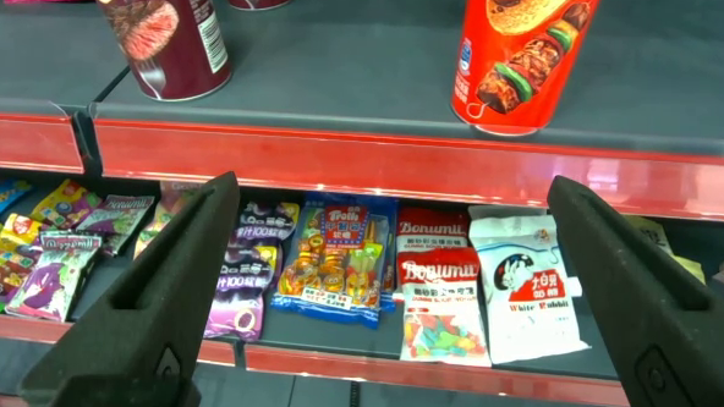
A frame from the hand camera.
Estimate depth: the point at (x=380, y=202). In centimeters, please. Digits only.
69.4
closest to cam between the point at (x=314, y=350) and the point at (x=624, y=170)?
point at (x=624, y=170)
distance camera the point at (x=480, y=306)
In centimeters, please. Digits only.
59.0
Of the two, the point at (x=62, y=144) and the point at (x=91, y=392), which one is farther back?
point at (x=62, y=144)
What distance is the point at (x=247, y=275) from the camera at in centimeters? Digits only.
62.8
